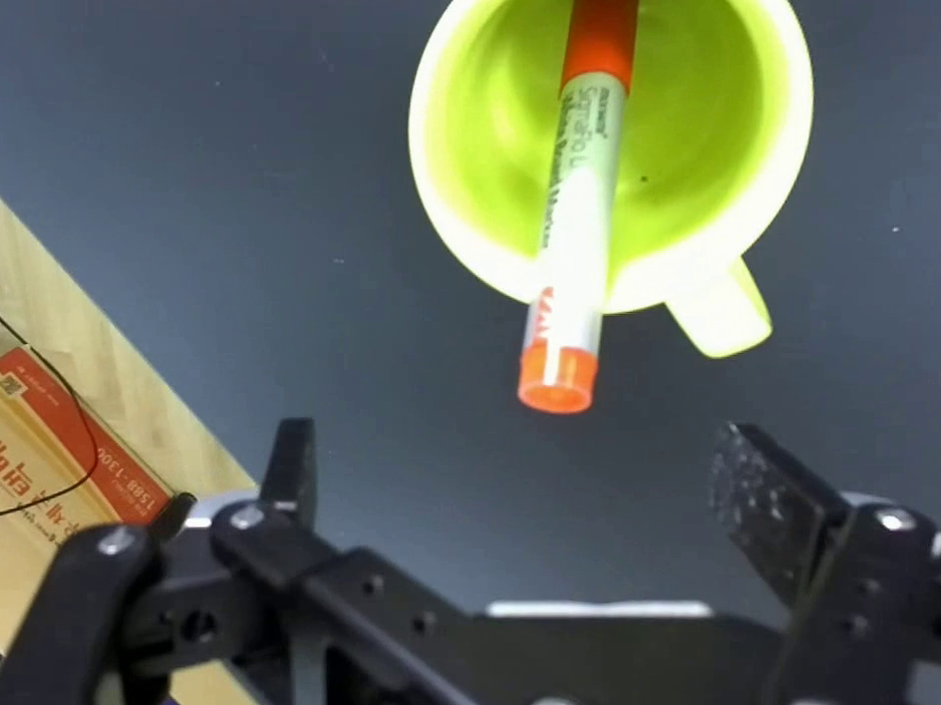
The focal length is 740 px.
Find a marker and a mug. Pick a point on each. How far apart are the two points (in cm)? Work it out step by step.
Marker: pixel (565, 312), depth ≈ 16.5 cm
Mug: pixel (717, 121), depth ≈ 22.7 cm
Difference across the image ≈ 8.9 cm
Depth difference = 22.7 - 16.5 = 6.2 cm
Distance = √(difference across the image² + depth difference²) = √(8.9² + 6.2²) = 10.8 cm
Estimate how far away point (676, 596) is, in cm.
33.2
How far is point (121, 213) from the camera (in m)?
0.32
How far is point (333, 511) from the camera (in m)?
0.37
